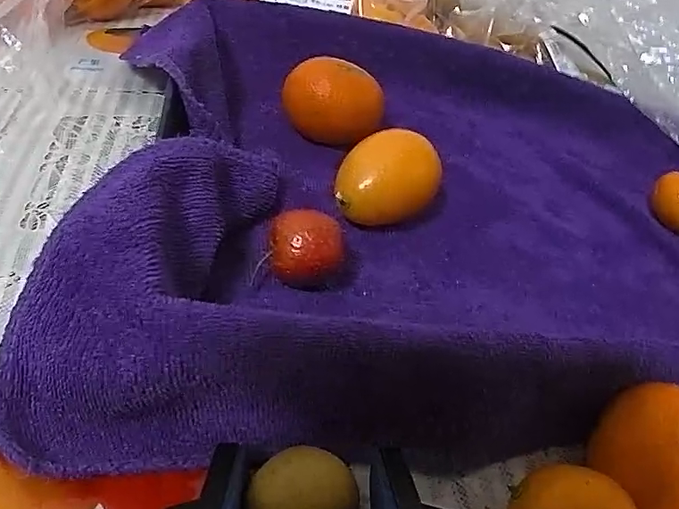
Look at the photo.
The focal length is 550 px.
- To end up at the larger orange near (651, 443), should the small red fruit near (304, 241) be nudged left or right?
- right
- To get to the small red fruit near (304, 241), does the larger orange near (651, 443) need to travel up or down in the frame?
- up
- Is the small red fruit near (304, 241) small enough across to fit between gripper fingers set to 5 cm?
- yes
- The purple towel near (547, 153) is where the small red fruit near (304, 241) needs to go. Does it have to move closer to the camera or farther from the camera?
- farther
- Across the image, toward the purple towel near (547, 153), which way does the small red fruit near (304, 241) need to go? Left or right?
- right
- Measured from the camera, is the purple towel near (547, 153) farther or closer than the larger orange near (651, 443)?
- farther
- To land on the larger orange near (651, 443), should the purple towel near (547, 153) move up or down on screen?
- down
